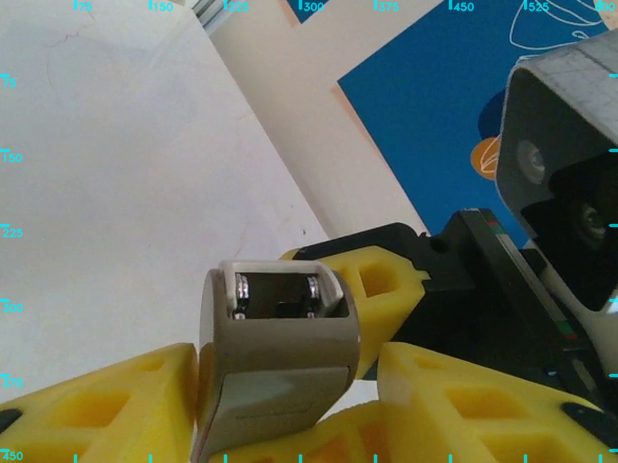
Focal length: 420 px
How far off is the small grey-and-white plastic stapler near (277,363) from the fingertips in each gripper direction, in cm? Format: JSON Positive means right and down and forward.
{"right_cm": -0.2, "down_cm": -1.6, "forward_cm": -1.5}
